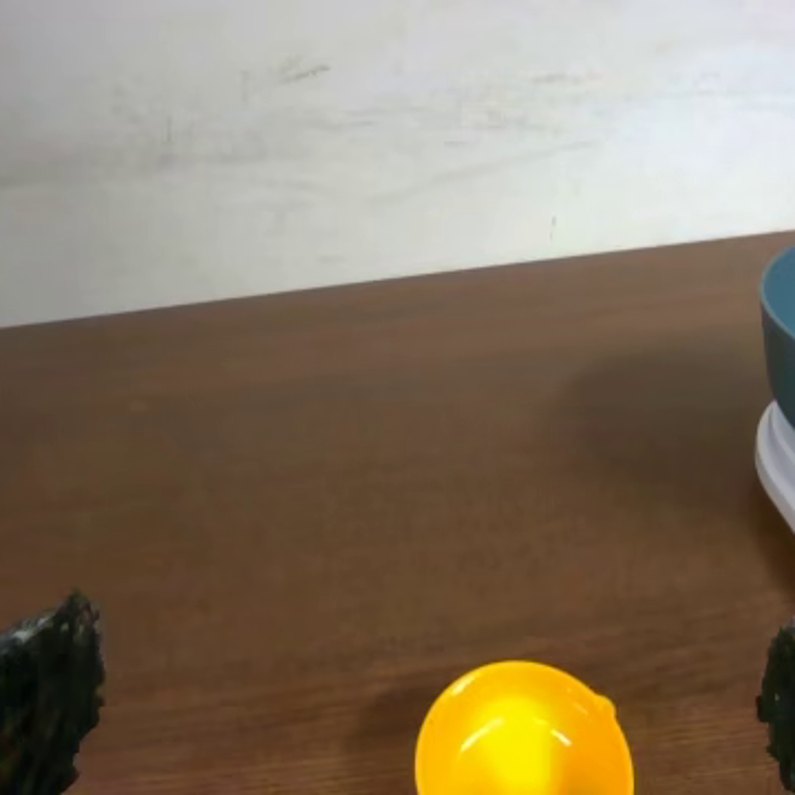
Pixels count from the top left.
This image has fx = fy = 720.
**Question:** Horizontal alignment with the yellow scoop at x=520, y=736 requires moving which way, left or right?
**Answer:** Right

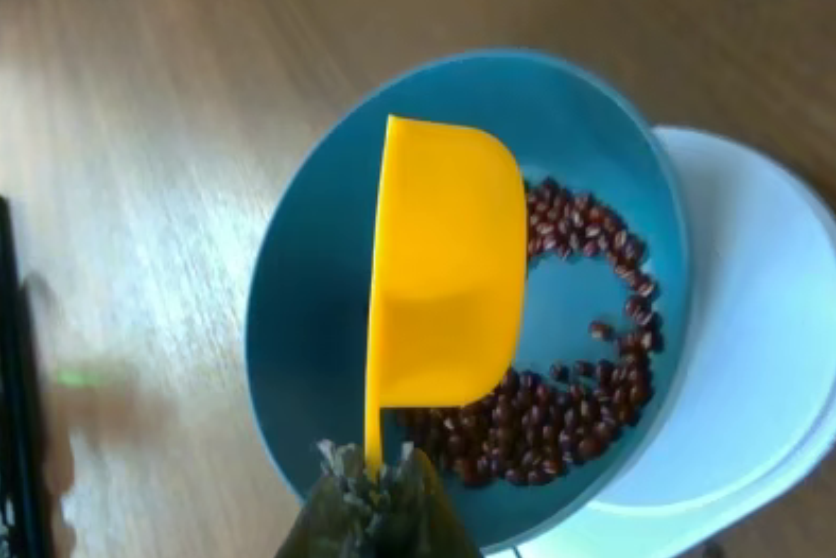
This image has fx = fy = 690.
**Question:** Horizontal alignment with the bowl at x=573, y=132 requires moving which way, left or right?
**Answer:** Right

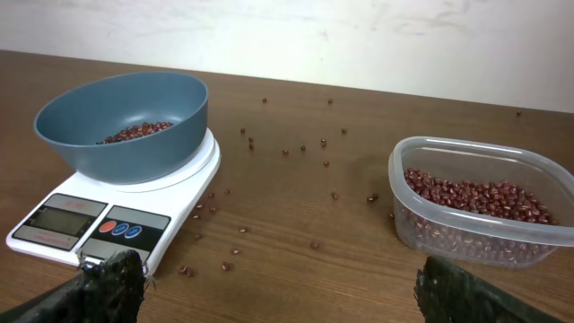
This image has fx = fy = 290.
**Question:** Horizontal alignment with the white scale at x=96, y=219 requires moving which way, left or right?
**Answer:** Left

